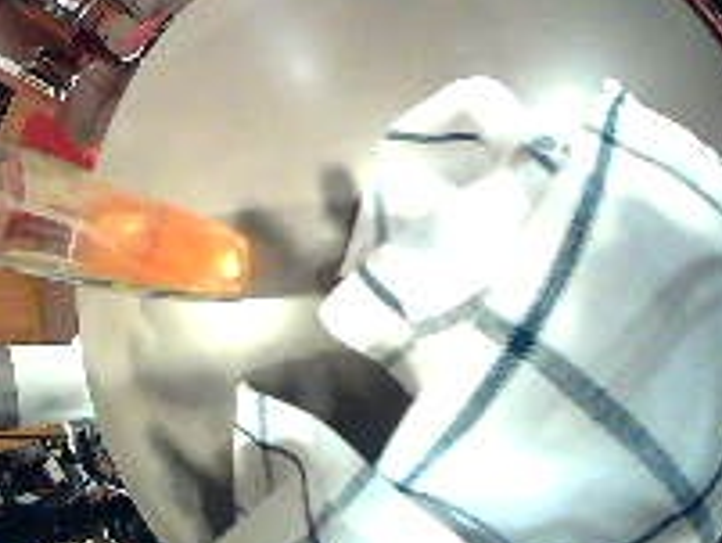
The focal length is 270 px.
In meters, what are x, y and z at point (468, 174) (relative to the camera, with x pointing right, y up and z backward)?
(0.038, 0.033, -0.088)

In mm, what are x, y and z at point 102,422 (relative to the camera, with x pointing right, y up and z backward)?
(-207, -130, -141)

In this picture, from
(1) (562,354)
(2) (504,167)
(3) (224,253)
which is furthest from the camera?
(3) (224,253)

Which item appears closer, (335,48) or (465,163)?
(465,163)

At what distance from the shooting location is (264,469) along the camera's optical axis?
0.103m

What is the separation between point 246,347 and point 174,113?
0.659 feet

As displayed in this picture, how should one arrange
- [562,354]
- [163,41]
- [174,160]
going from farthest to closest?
[163,41] > [174,160] > [562,354]

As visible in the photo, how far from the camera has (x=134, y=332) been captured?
14.2 cm

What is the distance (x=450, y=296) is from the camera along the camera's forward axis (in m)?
0.060

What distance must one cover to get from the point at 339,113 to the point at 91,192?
0.392ft

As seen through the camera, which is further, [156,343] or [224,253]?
[156,343]

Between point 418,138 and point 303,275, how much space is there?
7.4 centimetres

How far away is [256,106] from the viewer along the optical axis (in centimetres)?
14.6

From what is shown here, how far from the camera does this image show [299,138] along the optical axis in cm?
13.3

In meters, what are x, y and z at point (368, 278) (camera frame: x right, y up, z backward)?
(0.002, -0.002, -0.078)

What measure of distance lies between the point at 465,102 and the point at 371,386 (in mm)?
106

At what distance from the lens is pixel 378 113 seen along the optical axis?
12.5cm

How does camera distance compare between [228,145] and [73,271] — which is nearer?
[73,271]

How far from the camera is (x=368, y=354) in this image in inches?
3.92

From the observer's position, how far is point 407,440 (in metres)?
0.056

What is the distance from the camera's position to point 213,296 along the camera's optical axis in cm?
11.2

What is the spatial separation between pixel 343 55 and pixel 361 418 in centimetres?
19.6

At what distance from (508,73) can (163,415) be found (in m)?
0.279
